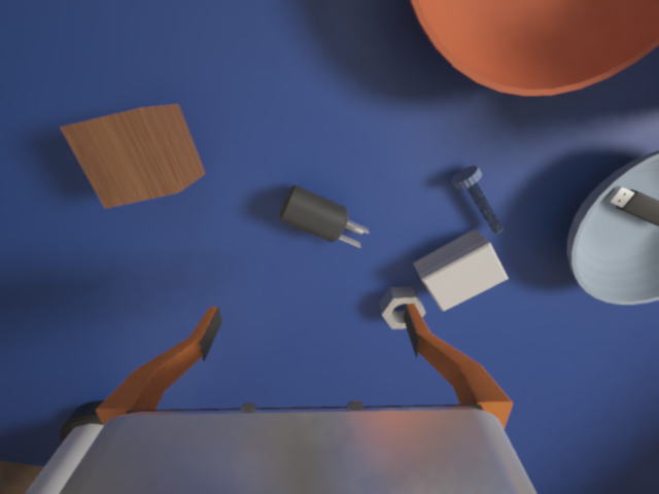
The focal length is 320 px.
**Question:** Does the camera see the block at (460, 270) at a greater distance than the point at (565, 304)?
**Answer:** no

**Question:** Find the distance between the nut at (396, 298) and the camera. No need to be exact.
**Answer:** It's about 0.26 m away.

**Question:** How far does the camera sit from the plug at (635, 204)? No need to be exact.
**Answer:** Close to 0.23 m.

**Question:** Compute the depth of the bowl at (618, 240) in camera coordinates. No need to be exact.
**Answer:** Estimated at 0.25 m.

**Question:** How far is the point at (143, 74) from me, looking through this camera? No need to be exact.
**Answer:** Roughly 0.20 m from the viewpoint.

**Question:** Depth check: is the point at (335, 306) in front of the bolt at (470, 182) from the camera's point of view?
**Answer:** no

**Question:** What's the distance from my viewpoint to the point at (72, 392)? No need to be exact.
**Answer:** 0.33 m from the camera.

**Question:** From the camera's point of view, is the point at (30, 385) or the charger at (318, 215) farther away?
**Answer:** The point at (30, 385) sits farther back.

